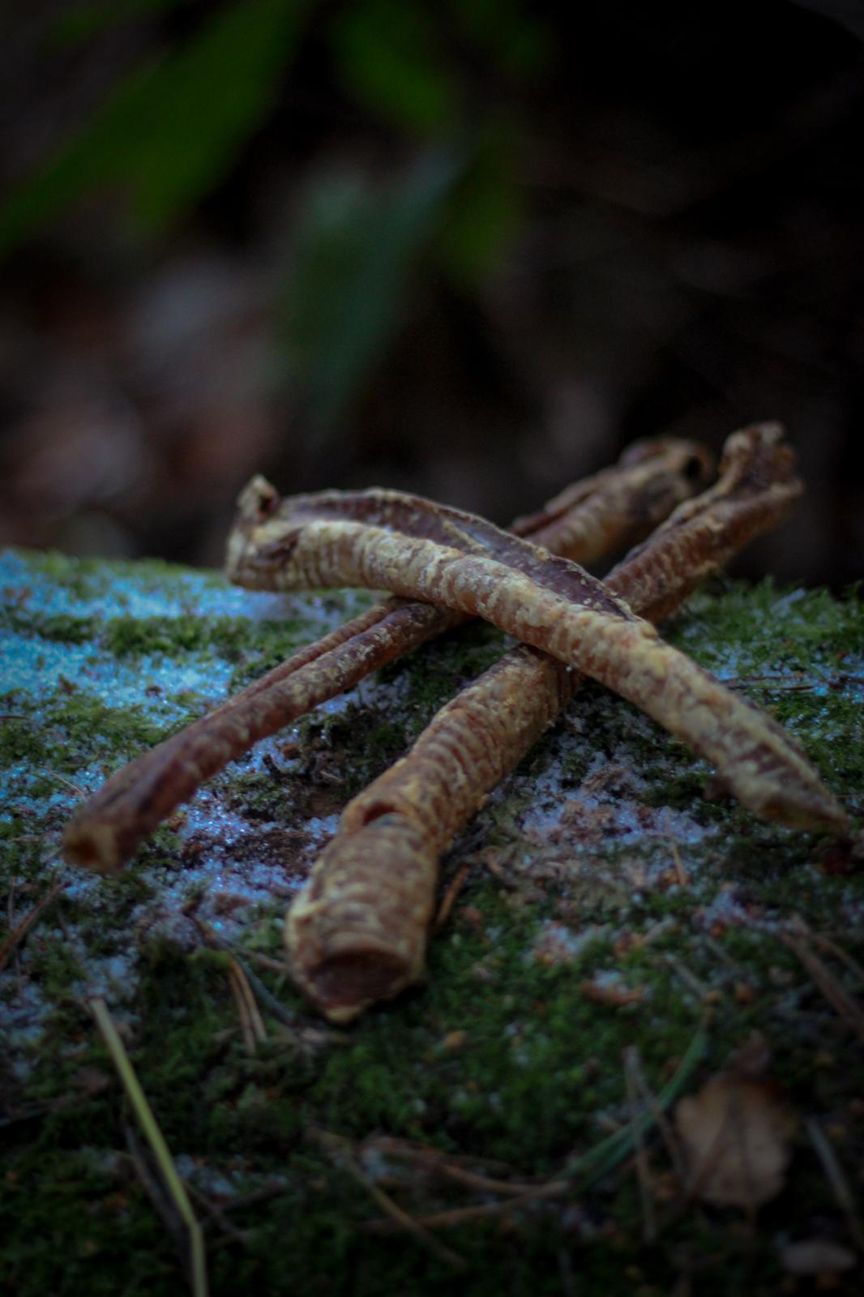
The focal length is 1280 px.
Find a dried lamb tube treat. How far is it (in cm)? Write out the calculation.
Location: (365, 652)
Endpoints: (64, 843), (702, 449)
Size in pixels = √((702 - 64)² + (843 - 449)²) = 750 px
Actual size ≈ 21.5 cm
Depth = focal length · actual size / size in pixels = 1280 · 21.5 / 750 = 36.7 cm
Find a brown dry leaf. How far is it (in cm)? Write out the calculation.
Location: (736, 1140)
Endpoints: (730, 1072), (741, 1206)
Size in pixels = √((741 - 730)² + (1206 - 1072)²) = 134 px
Actual size ≈ 3.0 cm
Depth = focal length · actual size / size in pixels = 1280 · 3.0 / 134 = 28.7 cm
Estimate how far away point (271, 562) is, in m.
0.44
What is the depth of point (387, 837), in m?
0.31
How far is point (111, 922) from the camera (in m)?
0.35
